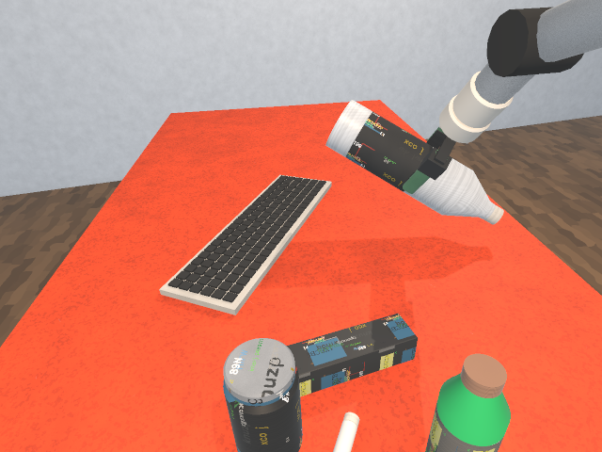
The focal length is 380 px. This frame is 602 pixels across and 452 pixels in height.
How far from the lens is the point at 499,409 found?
0.29 m

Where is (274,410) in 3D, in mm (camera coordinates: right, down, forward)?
(-22, 149, 311)

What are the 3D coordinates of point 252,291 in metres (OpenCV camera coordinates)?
(-0.072, 0.098, 0.573)

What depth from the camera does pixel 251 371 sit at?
12.61 inches

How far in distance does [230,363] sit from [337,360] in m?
0.14

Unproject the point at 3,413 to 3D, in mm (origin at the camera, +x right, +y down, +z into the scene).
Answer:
(-328, 207, 423)

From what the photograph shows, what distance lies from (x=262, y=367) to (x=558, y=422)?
312 mm

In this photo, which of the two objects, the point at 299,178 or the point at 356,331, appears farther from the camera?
the point at 299,178

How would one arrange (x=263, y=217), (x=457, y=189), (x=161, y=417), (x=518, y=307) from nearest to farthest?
1. (x=161, y=417)
2. (x=518, y=307)
3. (x=457, y=189)
4. (x=263, y=217)

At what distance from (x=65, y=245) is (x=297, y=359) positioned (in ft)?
7.34

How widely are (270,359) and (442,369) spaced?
0.23m

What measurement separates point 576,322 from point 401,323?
9.58 inches

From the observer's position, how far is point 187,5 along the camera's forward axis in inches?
98.84

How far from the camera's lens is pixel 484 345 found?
477mm

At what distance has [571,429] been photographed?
38.3cm

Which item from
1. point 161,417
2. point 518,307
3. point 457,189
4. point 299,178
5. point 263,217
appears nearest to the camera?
point 161,417

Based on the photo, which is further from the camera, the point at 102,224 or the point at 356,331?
the point at 102,224

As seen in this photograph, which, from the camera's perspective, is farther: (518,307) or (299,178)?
(299,178)

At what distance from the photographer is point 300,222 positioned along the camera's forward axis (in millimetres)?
722

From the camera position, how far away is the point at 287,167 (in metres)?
0.98

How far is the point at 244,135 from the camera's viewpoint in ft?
4.00

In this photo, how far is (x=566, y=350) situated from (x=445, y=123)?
1.042 feet

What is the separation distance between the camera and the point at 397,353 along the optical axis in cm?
44.5
